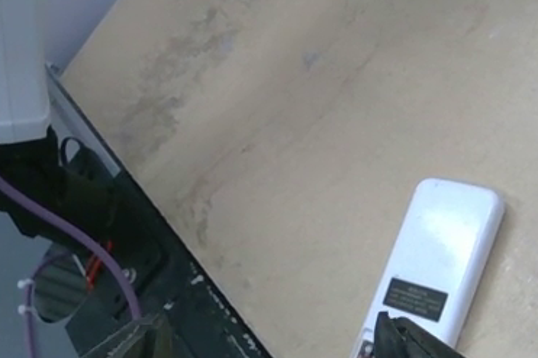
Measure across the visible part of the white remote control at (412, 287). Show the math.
Physical size ~ 5.3 cm
Opposite edges: (382, 276), (468, 308)
Size in pixels = sqrt((468 - 382)**2 + (308 - 276)**2) = 92 px
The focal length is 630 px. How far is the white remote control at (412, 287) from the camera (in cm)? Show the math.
Distance = focal length * physical size / size in pixels = 630 * 5.3 / 92 = 36.3 cm
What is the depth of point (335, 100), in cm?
47.4
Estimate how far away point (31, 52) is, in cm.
42.7
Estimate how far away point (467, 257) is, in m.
0.35
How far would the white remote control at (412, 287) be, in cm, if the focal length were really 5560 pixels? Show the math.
Distance = focal length * physical size / size in pixels = 5560 * 5.3 / 92 = 320.3 cm
